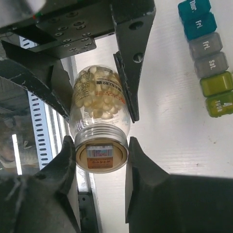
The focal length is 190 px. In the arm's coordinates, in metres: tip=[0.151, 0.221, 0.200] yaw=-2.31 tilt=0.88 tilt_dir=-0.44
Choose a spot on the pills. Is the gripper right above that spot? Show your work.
Pills: pixel (97, 104)
Going straight down, the gripper lands at: (105, 140)
Offset right in the picture ~ -0.004 m
Offset up in the picture ~ 0.029 m
Picture right, in the arm's axes = (cos(yaw), sin(yaw)) = (cos(-2.31), sin(-2.31)) = (-0.674, -0.739)
Picture up, in the arm's axes = (-sin(yaw), cos(yaw)) = (0.739, -0.674)
Move = offset right * picture right + offset up * picture up = -0.004 * (-0.674, -0.739) + 0.029 * (0.739, -0.674) = (0.024, -0.017) m
Target = tip + move = (0.151, 0.221) + (0.024, -0.017) = (0.175, 0.204) m
Length of the move = sqrt(0.024**2 + (-0.017)**2) = 0.029 m
Lined up (within 0.02 m)? 0.029 >= 0.02, so no
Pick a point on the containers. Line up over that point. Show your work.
Containers: pixel (208, 63)
Going straight down, the gripper lands at: (105, 140)
Offset right in the picture ~ 0.094 m
Offset up in the picture ~ 0.088 m
Picture right, in the arm's axes = (cos(yaw), sin(yaw)) = (cos(-2.31), sin(-2.31)) = (-0.674, -0.739)
Picture up, in the arm's axes = (-sin(yaw), cos(yaw)) = (0.739, -0.674)
Move = offset right * picture right + offset up * picture up = 0.094 * (-0.674, -0.739) + 0.088 * (0.739, -0.674) = (0.002, -0.129) m
Target = tip + move = (0.151, 0.221) + (0.002, -0.129) = (0.153, 0.092) m
Length of the move = sqrt(0.002**2 + (-0.129)**2) = 0.129 m
Lined up before the move (within 0.02 m)? 0.129 >= 0.02, so no
